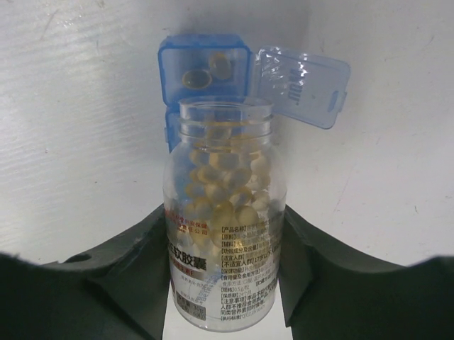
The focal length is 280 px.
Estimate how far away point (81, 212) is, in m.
0.190
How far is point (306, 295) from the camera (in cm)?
8.4
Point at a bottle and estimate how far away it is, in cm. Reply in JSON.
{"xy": [225, 190], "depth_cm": 9.3}
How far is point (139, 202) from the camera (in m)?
0.191
